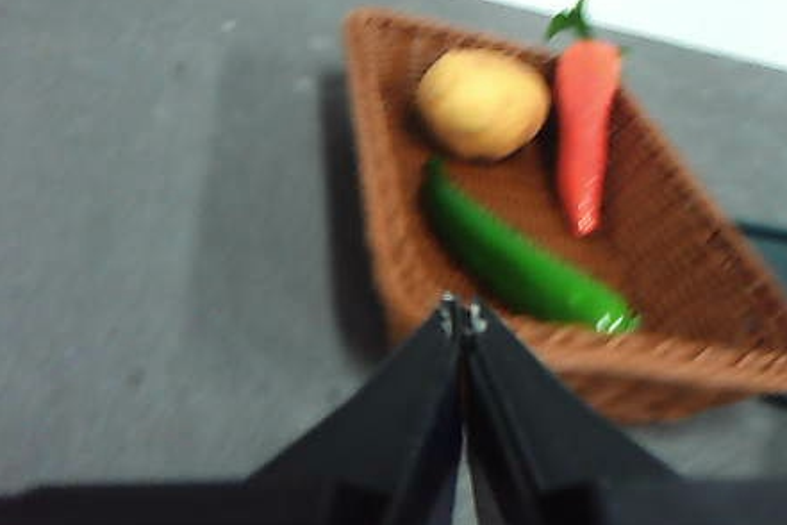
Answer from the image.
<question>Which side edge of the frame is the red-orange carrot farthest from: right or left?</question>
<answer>left</answer>
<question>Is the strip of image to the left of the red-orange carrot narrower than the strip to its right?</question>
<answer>no</answer>
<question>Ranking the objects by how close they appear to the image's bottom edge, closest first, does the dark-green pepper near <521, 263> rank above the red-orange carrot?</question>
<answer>yes</answer>
